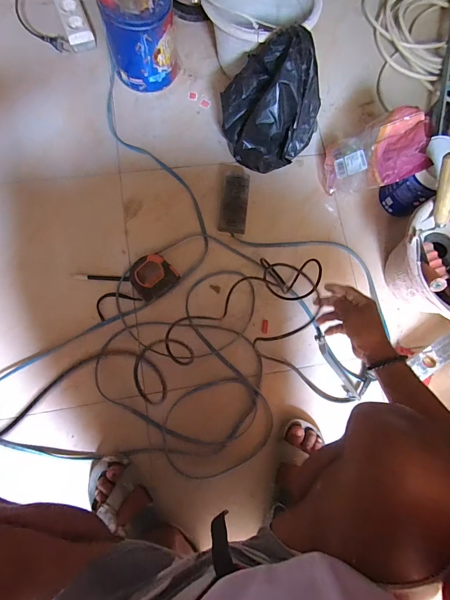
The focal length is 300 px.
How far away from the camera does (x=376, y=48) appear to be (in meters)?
0.783

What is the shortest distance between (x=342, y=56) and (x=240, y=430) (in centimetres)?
95.4

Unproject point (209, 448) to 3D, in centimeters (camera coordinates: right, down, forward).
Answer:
(-3.2, 29.5, 60.2)

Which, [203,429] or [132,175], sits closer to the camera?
[203,429]

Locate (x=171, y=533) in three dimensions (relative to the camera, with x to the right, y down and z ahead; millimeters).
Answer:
(-92, 400, 516)

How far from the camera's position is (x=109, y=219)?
64.9 cm

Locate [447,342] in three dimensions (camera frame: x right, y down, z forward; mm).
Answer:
(460, 88, 625)

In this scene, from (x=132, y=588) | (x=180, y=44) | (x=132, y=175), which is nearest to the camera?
(x=132, y=588)

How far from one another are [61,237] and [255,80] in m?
0.498

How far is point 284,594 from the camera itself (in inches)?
10.50

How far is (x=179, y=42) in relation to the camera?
74.7 cm

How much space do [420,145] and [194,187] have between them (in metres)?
0.447

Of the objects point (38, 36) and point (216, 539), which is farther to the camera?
point (38, 36)

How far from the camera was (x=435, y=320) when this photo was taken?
649mm

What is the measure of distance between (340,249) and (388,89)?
1.478 ft

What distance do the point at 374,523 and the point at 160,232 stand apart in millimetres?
597

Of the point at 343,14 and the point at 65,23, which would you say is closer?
the point at 65,23

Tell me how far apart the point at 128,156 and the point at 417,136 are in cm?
58.6

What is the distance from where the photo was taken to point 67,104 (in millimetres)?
682

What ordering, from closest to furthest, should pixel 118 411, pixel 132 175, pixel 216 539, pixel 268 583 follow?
pixel 268 583 → pixel 216 539 → pixel 118 411 → pixel 132 175

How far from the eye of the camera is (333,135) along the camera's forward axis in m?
0.729

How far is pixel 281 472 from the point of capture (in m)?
0.558

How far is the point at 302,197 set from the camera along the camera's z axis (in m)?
0.707
